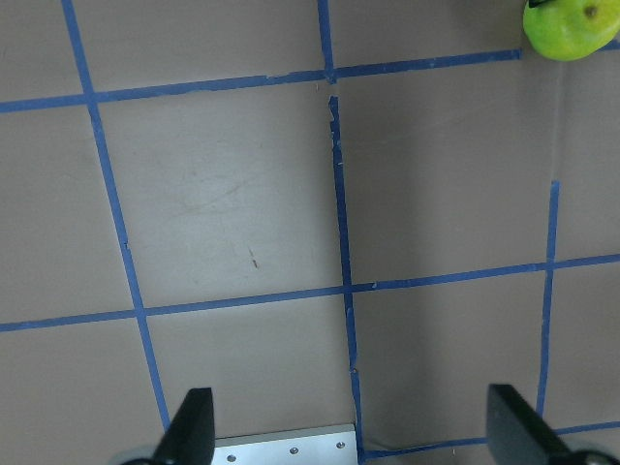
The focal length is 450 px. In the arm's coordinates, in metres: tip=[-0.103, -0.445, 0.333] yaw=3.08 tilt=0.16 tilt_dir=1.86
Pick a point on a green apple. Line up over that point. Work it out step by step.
Green apple: pixel (565, 29)
Where the gripper would land: (307, 205)
Gap right in the image ≈ 0.226 m
Gap up in the image ≈ 0.162 m
Image right, in the arm's axes = (cos(yaw), sin(yaw)) = (cos(3.08), sin(3.08)) = (-0.998, 0.062)
Image up, in the arm's axes = (-sin(yaw), cos(yaw)) = (-0.062, -0.998)
Move = gap right * image right + gap up * image up = 0.226 * (-0.998, 0.062) + 0.162 * (-0.062, -0.998) = (-0.236, -0.148) m
New position = tip + move = (-0.103, -0.445) + (-0.236, -0.148) = (-0.339, -0.593) m
Distance to move = sqrt((-0.236)^2 + (-0.148)^2) = 0.279 m
Already lined up (within 0.02 m)? 0.279 >= 0.02, so no
